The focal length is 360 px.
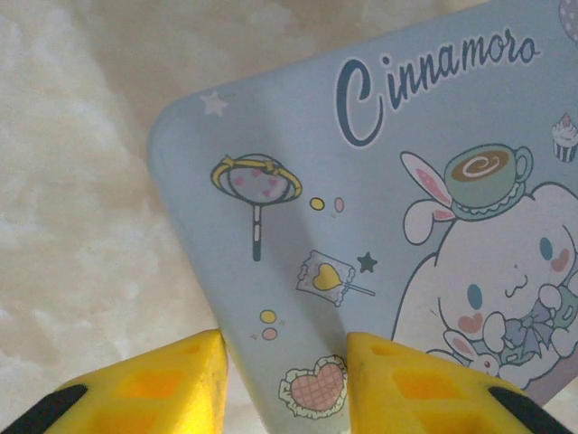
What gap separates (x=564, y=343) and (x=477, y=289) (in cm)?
4.0

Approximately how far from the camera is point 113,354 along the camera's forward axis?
0.143m

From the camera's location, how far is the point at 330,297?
0.088m

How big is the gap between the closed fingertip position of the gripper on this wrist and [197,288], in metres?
0.071

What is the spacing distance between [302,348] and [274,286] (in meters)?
0.017

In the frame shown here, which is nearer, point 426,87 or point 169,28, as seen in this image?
point 426,87

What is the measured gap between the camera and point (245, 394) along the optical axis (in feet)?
0.526

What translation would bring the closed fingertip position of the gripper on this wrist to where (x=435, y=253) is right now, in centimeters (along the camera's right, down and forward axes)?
(4.2, -2.5, 0.6)

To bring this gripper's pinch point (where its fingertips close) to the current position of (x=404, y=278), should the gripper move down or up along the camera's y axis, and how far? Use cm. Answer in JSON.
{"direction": "up", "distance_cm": 1.8}

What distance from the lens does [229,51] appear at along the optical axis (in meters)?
0.162

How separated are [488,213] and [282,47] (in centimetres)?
12.1

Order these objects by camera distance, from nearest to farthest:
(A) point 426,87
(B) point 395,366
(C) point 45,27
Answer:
(B) point 395,366 < (A) point 426,87 < (C) point 45,27

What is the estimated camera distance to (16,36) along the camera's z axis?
0.135m

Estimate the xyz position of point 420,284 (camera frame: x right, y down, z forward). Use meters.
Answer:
(0.038, 0.018, 0.098)

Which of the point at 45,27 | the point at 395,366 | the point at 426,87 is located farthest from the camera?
the point at 45,27

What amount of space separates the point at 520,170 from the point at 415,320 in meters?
0.059

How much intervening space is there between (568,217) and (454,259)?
0.048m

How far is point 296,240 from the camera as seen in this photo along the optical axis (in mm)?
85

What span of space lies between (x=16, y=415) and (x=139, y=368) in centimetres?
10.2

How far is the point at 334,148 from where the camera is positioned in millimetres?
90

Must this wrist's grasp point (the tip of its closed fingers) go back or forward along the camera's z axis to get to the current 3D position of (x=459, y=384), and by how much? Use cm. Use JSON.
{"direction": "back", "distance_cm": 2.8}

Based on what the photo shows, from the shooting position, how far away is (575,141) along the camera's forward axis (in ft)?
0.385

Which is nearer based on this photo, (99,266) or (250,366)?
(250,366)

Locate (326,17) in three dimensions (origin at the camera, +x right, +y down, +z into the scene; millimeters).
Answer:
(22, -102, 179)

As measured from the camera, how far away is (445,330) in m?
0.101

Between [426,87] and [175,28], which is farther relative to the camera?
[175,28]

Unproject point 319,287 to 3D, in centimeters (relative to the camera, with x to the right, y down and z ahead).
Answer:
(0.9, 1.6, 8.7)
